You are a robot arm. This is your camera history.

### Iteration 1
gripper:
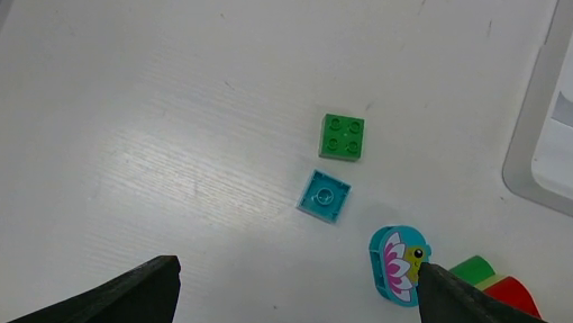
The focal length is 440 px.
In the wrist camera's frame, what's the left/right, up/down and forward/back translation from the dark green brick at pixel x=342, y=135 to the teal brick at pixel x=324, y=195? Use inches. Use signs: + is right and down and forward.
(-0.6, 1.8, 0.0)


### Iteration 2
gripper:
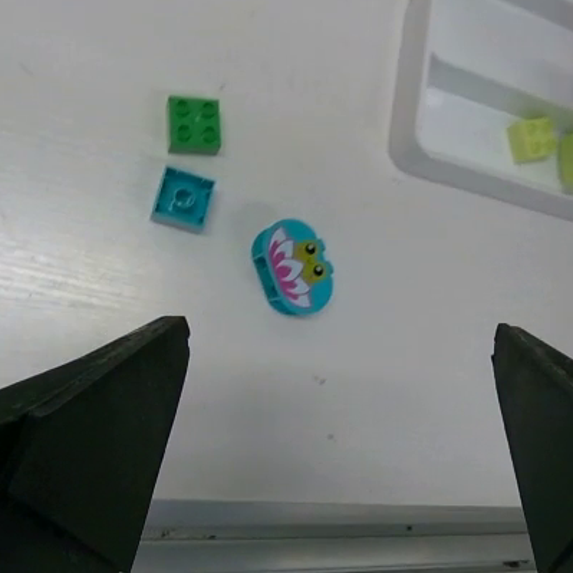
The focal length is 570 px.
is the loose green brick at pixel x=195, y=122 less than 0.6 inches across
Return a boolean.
false

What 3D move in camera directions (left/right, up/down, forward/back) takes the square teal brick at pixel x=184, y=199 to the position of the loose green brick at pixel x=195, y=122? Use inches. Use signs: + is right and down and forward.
(0.3, -1.9, 0.1)

